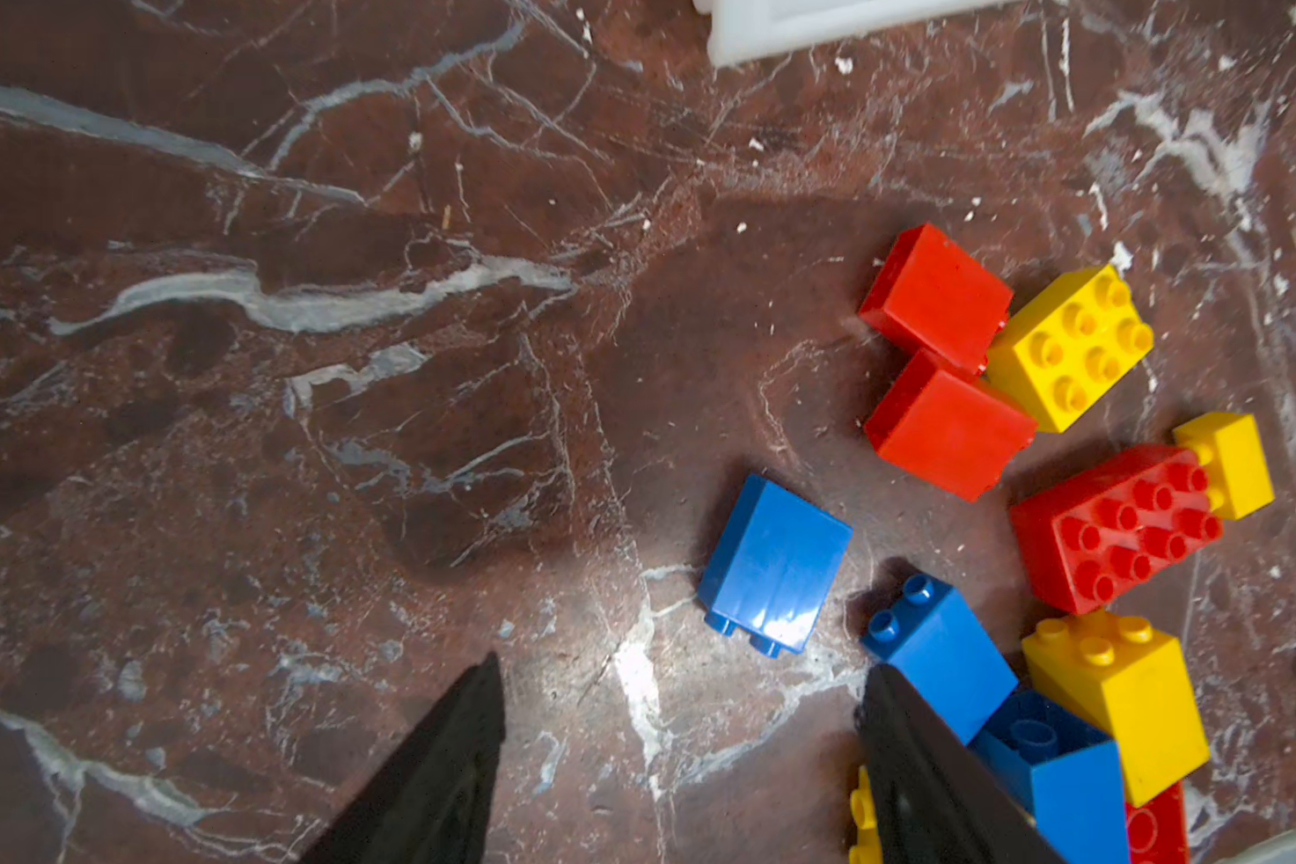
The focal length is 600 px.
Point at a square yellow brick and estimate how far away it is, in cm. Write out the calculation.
Position in the image: (1109, 666)
Endpoints: (1088, 721), (1179, 646)
Span in pixels = √((1179 − 1088)² + (721 − 646)²) = 118 px
Actual span ≈ 3.6 cm
Distance from the camera = focal length × actual span ÷ span in pixels = 600 × 3.6 ÷ 118 = 18.3 cm
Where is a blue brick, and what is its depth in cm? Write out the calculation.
Position in the image: (781, 549)
Endpoints: (718, 545), (826, 595)
Span in pixels = √((826 − 718)² + (595 − 545)²) = 119 px
Actual span ≈ 3.5 cm
Distance from the camera = focal length × actual span ÷ span in pixels = 600 × 3.5 ÷ 119 = 17.6 cm
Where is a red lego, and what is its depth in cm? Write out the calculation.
Position in the image: (1116, 523)
Endpoints: (1028, 570), (1206, 482)
Span in pixels = √((1206 − 1028)² + (570 − 482)²) = 199 px
Actual span ≈ 6.7 cm
Distance from the camera = focal length × actual span ÷ span in pixels = 600 × 6.7 ÷ 199 = 20.2 cm
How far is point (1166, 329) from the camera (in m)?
0.229
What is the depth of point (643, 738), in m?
0.177
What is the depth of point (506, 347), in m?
0.172
